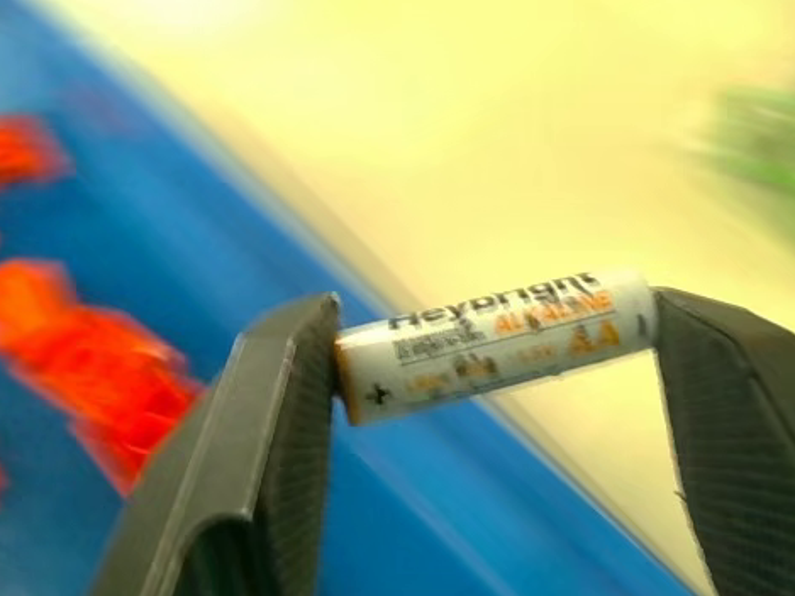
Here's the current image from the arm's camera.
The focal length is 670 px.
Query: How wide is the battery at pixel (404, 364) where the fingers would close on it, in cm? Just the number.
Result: 1.4
